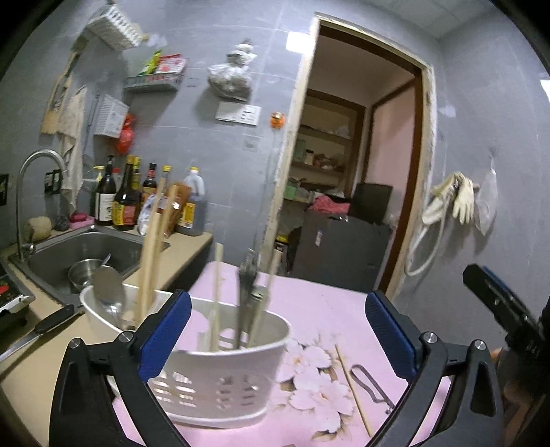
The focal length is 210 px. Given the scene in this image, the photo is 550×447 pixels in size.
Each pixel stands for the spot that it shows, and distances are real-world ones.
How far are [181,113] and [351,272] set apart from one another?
133.1 cm

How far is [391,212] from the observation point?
1319 millimetres

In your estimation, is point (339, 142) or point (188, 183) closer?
point (188, 183)

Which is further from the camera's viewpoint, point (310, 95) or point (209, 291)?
point (310, 95)

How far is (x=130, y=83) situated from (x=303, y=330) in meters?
1.078

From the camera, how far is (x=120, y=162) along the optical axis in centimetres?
71.2

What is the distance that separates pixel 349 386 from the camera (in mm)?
228

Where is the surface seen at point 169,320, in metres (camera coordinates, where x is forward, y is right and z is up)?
(0.080, -0.048, -0.040)

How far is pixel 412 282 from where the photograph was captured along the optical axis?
36.70 inches

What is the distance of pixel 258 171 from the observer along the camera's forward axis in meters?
0.805

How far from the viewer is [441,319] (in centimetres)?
68.8

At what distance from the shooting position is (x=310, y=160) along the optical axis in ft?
6.735

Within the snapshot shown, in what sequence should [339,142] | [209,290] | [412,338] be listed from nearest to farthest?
[412,338], [209,290], [339,142]

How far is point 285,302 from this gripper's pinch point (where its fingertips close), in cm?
32.3

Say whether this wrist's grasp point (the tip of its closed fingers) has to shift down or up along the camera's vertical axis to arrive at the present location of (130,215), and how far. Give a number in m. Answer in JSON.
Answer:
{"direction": "up", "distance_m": 0.095}

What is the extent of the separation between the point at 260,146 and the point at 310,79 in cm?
166.3

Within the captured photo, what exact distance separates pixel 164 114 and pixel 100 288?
34.05 inches

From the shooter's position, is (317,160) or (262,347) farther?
(317,160)

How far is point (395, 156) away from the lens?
135.5 centimetres

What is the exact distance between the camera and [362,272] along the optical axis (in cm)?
133.8

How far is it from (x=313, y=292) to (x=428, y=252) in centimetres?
78.1

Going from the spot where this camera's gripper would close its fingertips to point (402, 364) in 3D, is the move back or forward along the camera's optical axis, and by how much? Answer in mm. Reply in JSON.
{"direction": "back", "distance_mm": 71}

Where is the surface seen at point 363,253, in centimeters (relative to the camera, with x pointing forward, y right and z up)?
(131.2, 58.0, -14.2)

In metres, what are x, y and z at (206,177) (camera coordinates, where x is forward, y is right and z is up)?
(0.790, -0.276, 0.217)

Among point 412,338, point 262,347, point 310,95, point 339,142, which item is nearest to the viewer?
point 412,338

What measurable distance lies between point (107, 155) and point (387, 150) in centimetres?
187.6

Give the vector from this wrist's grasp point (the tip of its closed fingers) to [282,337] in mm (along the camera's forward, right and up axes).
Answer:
(33, 6, -54)
